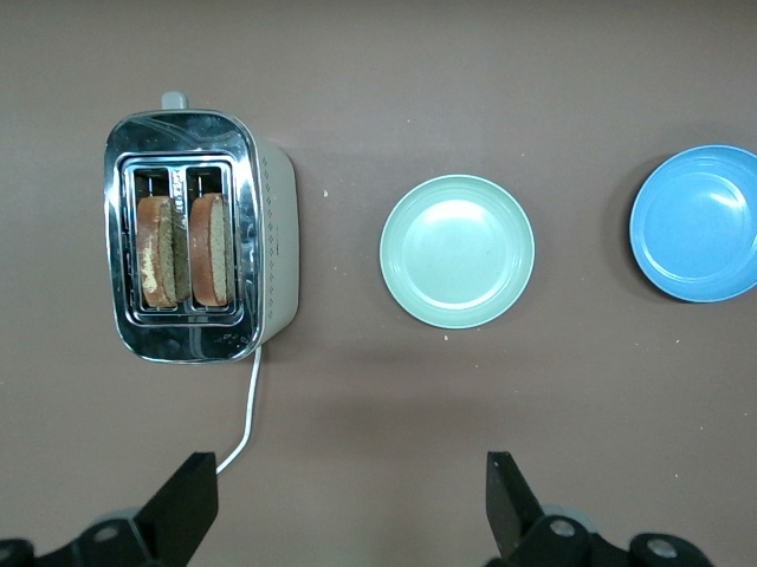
To sit at the horizontal centre of the frame, the toaster should move right.
The vertical direction in the picture that takes the slice to the toaster is up.
The gripper backs away from the slice by moving to the right.
